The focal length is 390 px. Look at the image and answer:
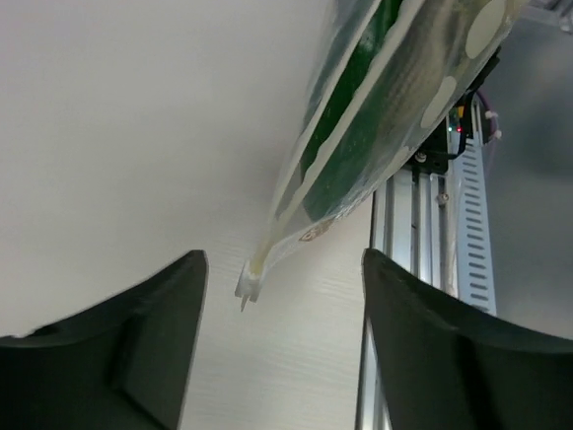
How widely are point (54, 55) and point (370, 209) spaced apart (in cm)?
39.9

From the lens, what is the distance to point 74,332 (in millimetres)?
72

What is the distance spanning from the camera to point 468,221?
42.6 centimetres

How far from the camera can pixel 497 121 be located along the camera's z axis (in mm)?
499

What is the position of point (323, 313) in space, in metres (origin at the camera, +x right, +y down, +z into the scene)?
(0.034, 0.090, 0.353)

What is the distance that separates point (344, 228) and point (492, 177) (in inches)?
8.11

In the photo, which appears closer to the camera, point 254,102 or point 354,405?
point 354,405

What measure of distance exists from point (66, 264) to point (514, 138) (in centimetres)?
53.2

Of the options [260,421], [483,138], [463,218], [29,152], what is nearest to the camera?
[260,421]

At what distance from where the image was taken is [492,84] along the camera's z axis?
0.538 metres

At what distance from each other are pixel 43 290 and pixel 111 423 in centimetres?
30.3

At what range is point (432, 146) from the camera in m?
0.447

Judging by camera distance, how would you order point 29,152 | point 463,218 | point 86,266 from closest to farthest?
point 86,266 → point 29,152 → point 463,218

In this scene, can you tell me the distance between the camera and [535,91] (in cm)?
54.5

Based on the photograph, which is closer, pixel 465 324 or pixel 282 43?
pixel 465 324

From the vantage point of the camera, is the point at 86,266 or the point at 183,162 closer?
the point at 86,266

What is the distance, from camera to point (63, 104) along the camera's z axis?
40.7cm

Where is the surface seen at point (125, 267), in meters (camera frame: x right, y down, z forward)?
(-0.144, 0.047, 0.341)

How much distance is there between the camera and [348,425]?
0.315 m

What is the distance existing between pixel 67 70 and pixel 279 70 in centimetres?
24.7

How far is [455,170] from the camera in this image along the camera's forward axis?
0.455 meters

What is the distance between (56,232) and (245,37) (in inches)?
12.96

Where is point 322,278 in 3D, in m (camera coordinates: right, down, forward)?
(0.035, 0.060, 0.368)
